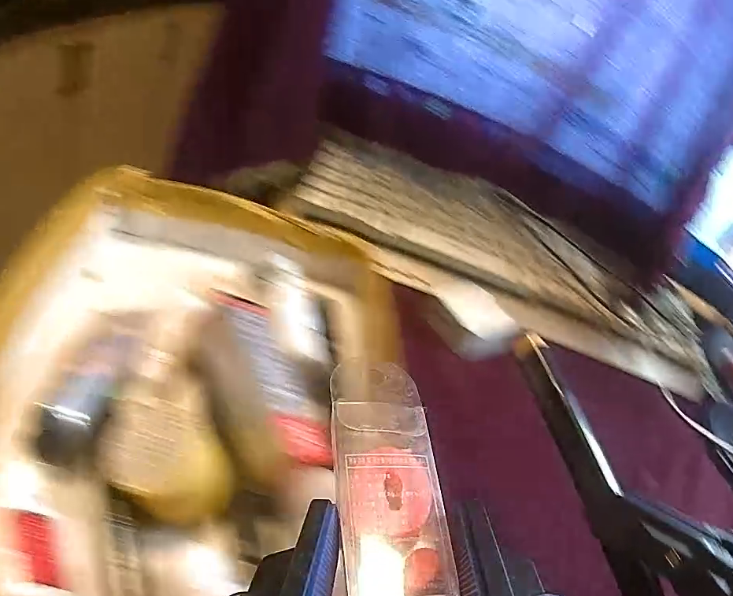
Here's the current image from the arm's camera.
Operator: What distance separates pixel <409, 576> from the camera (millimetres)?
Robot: About 95mm from the camera.
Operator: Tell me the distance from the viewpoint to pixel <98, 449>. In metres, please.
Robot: 0.160m from the camera.
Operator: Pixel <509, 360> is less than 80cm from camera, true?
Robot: Yes.
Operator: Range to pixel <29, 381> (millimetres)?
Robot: I'd say 188mm.
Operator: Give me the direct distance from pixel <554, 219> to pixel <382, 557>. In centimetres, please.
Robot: About 41.4cm apart.
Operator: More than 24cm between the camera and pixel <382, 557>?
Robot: No.
